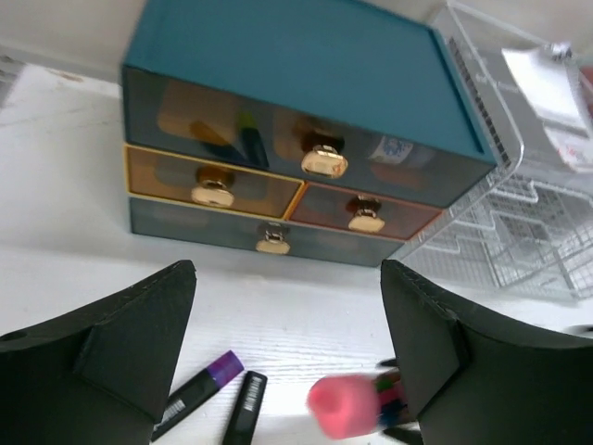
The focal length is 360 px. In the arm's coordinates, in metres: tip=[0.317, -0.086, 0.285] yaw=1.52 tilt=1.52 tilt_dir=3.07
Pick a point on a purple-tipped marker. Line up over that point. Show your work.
Purple-tipped marker: at (199, 389)
Spot straight below the gripper: (202, 393)
Error right in the image ≈ -0.003 m
Error up in the image ≈ 0.003 m
Image right, in the arm's axes = (cos(yaw), sin(yaw)) = (cos(1.52), sin(1.52)) = (0.051, 0.999)
Image up, in the arm's axes = (-sin(yaw), cos(yaw)) = (-0.999, 0.051)
Move = error right × image right + error up × image up = -0.003 × (0.051, 0.999) + 0.003 × (-0.999, 0.051) = (-0.003, -0.003) m
Goal = tip + move = (0.317, -0.086) + (-0.003, -0.003) = (0.314, -0.089) m
Length of the move = √((-0.003)² + (-0.003)²) = 0.004 m
Already lined up (within 0.02 m)? 0.004 < 0.02, so yes
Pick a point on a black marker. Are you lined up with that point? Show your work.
Black marker: at (243, 408)
Spot straight below the gripper: (202, 393)
Error right in the image ≈ 0.042 m
Error up in the image ≈ -0.011 m
Image right, in the arm's axes = (cos(yaw), sin(yaw)) = (cos(1.52), sin(1.52)) = (0.051, 0.999)
Image up, in the arm's axes = (-sin(yaw), cos(yaw)) = (-0.999, 0.051)
Move = error right × image right + error up × image up = 0.042 × (0.051, 0.999) + (-0.011) × (-0.999, 0.051) = (0.013, 0.041) m
Goal = tip + move = (0.317, -0.086) + (0.013, 0.041) = (0.330, -0.045) m
Length of the move = √(0.013² + 0.041²) = 0.043 m
Lined up (within 0.02 m)? 0.043 ≥ 0.02, so no
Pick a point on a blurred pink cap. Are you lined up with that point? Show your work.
Blurred pink cap: at (345, 413)
Spot straight below the gripper: (202, 393)
Error right in the image ≈ 0.081 m
Error up in the image ≈ -0.035 m
Image right, in the arm's axes = (cos(yaw), sin(yaw)) = (cos(1.52), sin(1.52)) = (0.051, 0.999)
Image up, in the arm's axes = (-sin(yaw), cos(yaw)) = (-0.999, 0.051)
Move = error right × image right + error up × image up = 0.081 × (0.051, 0.999) + (-0.035) × (-0.999, 0.051) = (0.039, 0.079) m
Goal = tip + move = (0.317, -0.086) + (0.039, 0.079) = (0.356, -0.007) m
Length of the move = √(0.039² + 0.079²) = 0.088 m
Lined up (within 0.02 m)? 0.088 ≥ 0.02, so no
